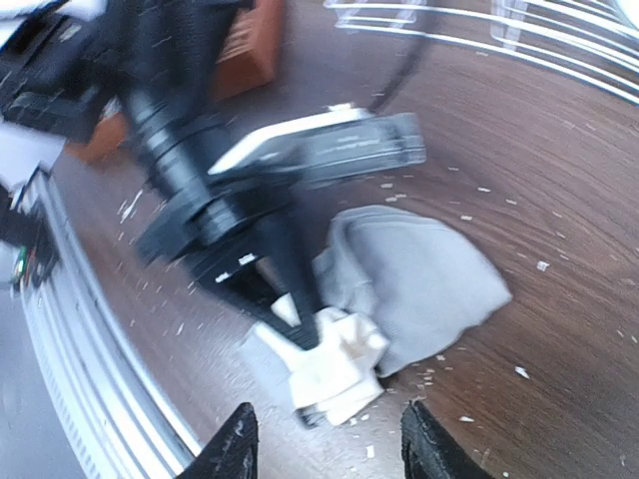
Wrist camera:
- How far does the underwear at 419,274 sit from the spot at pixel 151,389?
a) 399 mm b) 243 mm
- b) 243 mm
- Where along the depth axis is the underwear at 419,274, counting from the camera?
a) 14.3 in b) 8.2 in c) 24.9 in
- b) 8.2 in
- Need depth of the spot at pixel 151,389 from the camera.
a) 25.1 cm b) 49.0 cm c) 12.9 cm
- a) 25.1 cm
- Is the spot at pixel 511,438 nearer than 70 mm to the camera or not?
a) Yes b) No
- b) No
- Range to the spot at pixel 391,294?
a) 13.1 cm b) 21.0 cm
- b) 21.0 cm
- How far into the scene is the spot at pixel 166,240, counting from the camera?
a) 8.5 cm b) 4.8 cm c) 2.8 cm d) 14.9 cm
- d) 14.9 cm
